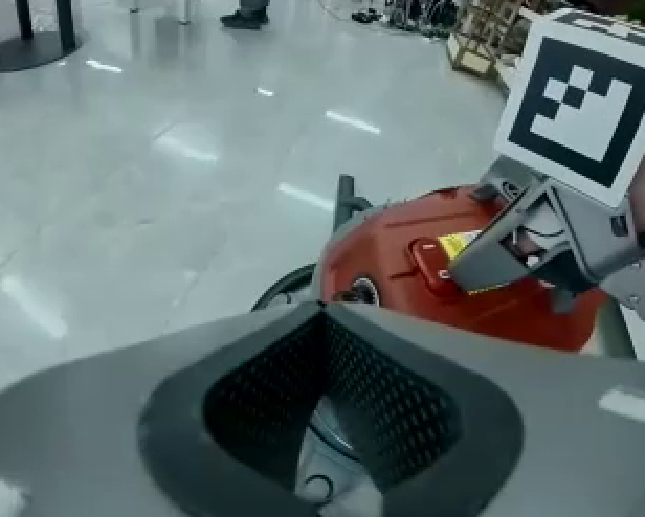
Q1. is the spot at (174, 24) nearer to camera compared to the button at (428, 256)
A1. nope

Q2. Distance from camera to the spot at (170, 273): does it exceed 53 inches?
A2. nope

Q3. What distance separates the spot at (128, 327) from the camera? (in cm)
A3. 58.0 centimetres

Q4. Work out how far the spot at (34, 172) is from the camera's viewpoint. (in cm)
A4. 69.5 centimetres

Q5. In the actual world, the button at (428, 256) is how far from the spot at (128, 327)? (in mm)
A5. 573 millimetres

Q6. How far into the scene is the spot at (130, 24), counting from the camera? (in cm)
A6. 140.4 centimetres

